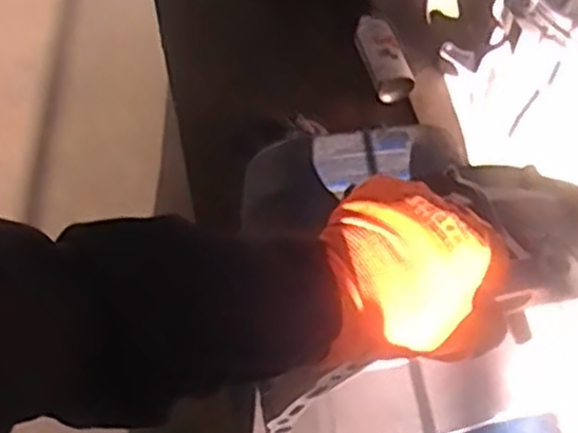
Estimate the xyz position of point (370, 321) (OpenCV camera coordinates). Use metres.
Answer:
(0.042, 0.054, 0.401)

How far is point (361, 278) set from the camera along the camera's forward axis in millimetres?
407

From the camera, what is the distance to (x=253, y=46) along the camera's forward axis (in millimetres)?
1463

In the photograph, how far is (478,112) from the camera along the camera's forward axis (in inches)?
49.41

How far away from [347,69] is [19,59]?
913 mm

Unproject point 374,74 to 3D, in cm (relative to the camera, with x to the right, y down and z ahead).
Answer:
(13.5, -22.5, 124.2)

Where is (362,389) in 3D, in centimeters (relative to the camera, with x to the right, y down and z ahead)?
(7.2, 17.1, 76.8)

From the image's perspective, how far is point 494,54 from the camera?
47.13 inches

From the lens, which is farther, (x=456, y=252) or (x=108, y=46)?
(x=108, y=46)

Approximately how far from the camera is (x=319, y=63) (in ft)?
4.682

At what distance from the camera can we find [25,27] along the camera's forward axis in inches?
75.98

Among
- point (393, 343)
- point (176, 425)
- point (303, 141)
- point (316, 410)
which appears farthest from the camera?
point (176, 425)

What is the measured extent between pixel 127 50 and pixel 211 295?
5.223 ft

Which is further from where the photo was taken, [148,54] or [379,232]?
[148,54]

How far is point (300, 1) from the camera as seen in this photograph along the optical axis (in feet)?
4.685

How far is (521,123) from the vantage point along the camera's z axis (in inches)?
46.34

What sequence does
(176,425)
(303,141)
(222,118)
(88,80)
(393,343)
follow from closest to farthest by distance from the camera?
(393,343), (303,141), (176,425), (222,118), (88,80)

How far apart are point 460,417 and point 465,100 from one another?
0.647 metres

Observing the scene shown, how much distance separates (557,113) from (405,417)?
1.785 ft

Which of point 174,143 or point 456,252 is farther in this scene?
point 174,143

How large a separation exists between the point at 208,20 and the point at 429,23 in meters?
0.416

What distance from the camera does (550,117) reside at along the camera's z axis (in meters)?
1.120

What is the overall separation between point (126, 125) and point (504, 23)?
105.6cm
